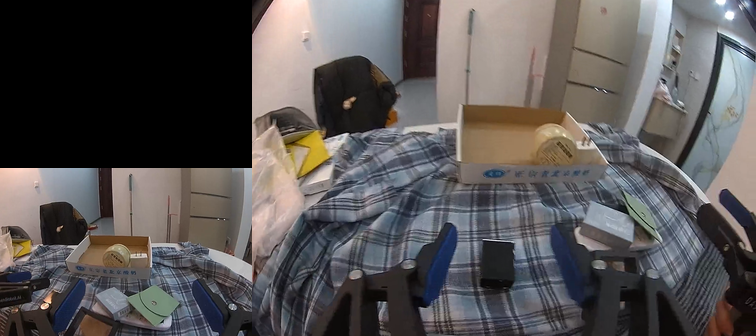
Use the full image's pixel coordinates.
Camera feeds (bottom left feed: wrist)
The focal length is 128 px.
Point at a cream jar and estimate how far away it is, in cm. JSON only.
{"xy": [117, 257], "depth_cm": 31.7}
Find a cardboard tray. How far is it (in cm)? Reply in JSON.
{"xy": [107, 270], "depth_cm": 31.3}
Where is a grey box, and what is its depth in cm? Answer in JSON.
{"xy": [113, 301], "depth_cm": 20.3}
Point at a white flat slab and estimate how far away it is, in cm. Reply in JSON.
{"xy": [159, 325], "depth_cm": 17.4}
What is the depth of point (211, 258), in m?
0.402
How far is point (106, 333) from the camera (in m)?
0.159
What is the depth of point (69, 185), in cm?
240.1
